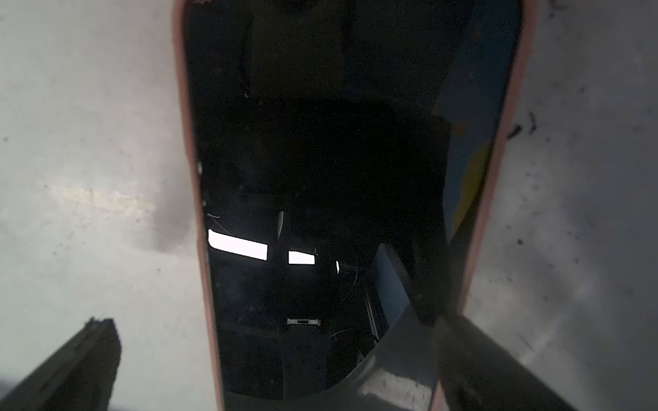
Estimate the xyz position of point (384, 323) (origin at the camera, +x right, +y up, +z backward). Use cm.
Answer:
(1.5, -3.2, -11.6)

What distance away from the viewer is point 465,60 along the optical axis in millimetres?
80

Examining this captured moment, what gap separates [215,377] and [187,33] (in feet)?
0.353

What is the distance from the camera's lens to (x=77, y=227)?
0.099 metres

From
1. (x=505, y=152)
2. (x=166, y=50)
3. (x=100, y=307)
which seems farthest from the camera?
(x=100, y=307)

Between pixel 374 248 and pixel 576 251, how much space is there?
54 millimetres

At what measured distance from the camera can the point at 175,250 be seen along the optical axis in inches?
4.18

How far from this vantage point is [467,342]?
92mm

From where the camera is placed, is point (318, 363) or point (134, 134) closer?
point (134, 134)

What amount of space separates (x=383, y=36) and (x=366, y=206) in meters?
0.040

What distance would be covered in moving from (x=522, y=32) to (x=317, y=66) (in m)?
0.044

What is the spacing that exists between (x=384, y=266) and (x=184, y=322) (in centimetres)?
7.2

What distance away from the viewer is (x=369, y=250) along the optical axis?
10.3 centimetres

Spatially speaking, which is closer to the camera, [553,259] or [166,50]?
[166,50]

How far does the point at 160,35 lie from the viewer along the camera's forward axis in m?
0.073

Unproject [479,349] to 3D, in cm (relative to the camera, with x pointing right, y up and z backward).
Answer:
(3.2, -2.9, -8.8)

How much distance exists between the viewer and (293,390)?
5.09 inches

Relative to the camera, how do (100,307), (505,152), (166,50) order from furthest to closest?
(100,307), (505,152), (166,50)

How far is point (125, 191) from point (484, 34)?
100 mm

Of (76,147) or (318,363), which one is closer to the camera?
(76,147)

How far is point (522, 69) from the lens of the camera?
0.082 metres

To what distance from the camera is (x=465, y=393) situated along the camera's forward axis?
9.7 cm

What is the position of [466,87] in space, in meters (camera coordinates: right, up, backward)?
(0.031, 0.026, -0.083)
